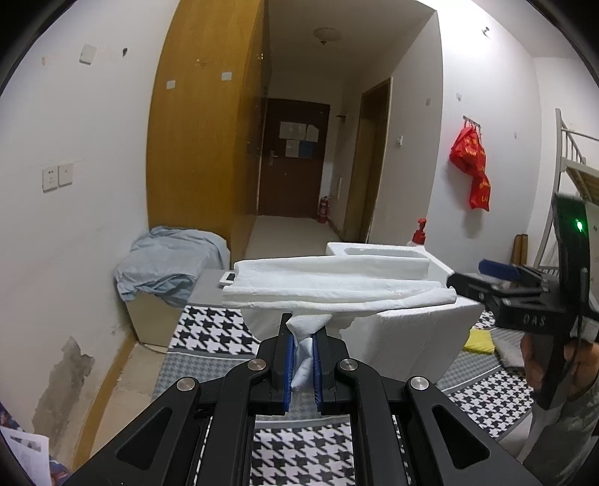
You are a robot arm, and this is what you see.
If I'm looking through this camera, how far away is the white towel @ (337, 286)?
11.5 cm
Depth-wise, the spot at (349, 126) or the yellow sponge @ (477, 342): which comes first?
The yellow sponge @ (477, 342)
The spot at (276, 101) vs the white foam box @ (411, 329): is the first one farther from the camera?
Yep
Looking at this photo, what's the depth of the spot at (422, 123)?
129.6 cm
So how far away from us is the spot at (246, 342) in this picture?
34.7 cm
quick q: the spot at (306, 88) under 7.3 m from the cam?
Yep
